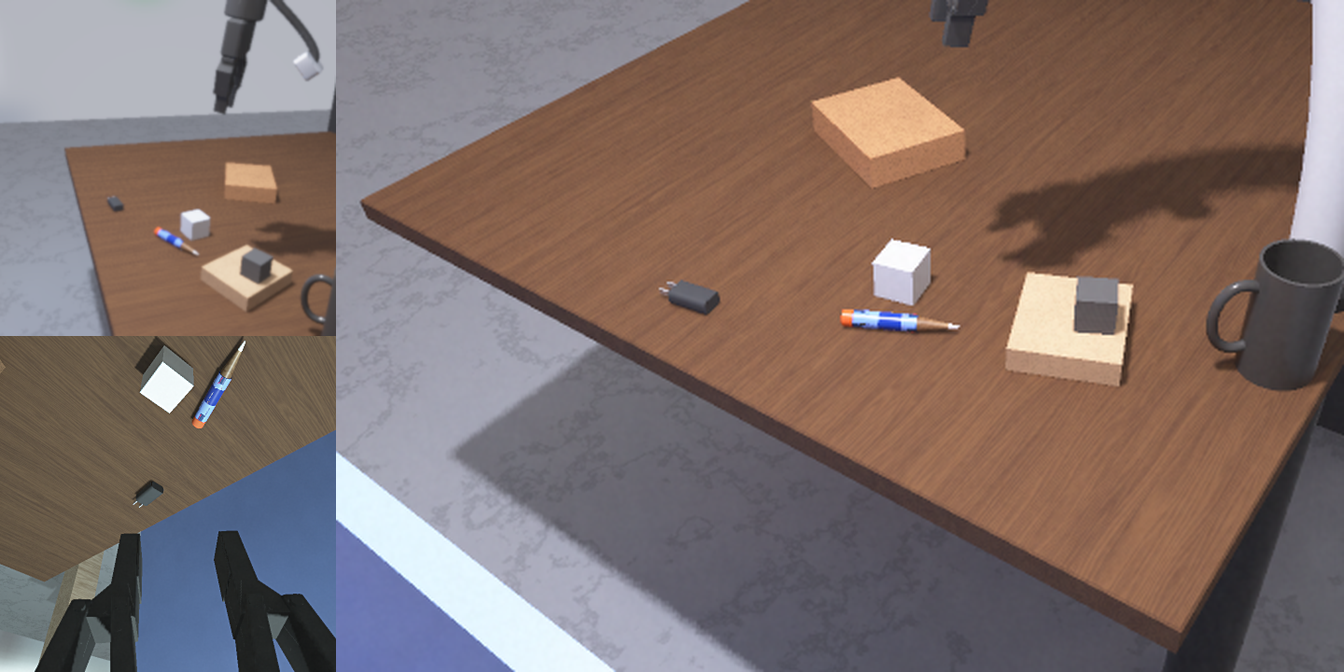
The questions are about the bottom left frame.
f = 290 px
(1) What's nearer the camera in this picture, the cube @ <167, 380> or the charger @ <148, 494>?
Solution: cube
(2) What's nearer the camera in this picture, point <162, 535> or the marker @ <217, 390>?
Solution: marker @ <217, 390>
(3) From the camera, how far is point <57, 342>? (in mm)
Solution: 330
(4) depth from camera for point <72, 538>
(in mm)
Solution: 648
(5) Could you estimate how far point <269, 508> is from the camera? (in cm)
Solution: 86.5
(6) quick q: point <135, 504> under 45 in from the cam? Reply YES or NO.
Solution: YES.
